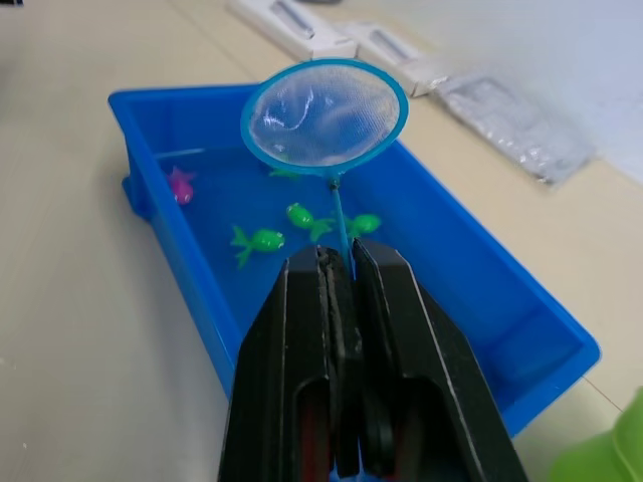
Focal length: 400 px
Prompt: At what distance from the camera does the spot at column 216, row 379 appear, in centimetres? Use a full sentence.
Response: In this image, the depth of the spot at column 216, row 379 is roughly 22.3 centimetres.

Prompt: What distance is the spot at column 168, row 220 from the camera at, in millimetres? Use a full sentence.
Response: The distance between the lens and the spot at column 168, row 220 is 220 millimetres.

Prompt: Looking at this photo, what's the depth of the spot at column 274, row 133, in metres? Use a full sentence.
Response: From the viewpoint of this photo, the spot at column 274, row 133 is 0.176 metres away.

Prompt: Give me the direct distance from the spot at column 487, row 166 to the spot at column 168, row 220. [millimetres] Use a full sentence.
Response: distance from the spot at column 487, row 166 to the spot at column 168, row 220 is roughly 395 millimetres

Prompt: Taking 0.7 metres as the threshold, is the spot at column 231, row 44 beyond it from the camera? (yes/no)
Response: no

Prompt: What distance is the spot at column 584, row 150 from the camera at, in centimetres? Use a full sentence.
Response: The spot at column 584, row 150 appears at a camera distance of 54.9 centimetres.

